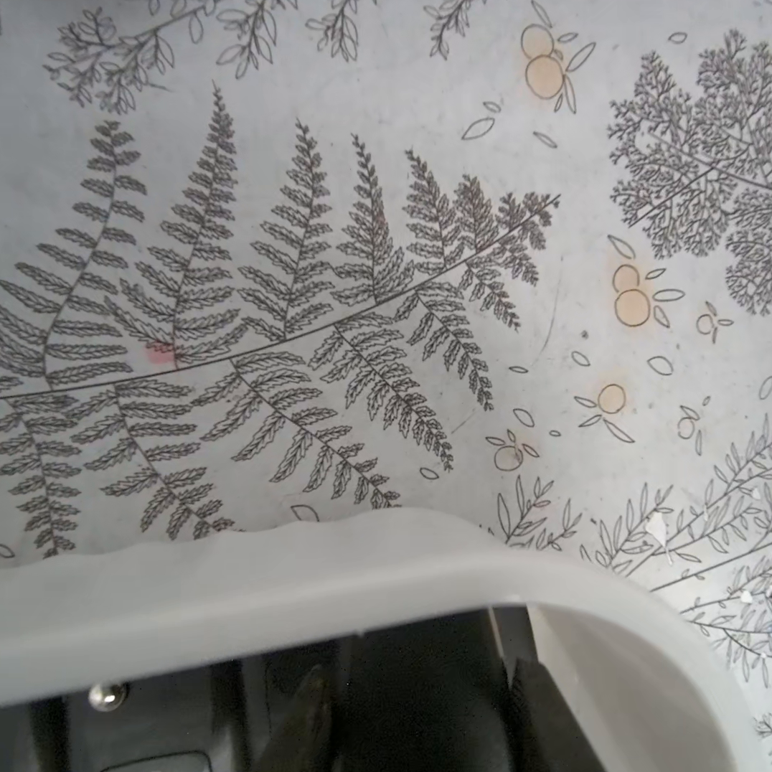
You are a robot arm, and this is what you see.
**How far from the tips of my gripper is the black car key at (422, 740)? Roughly is fine. Say it as you would aloud.**
Twenty-four millimetres.

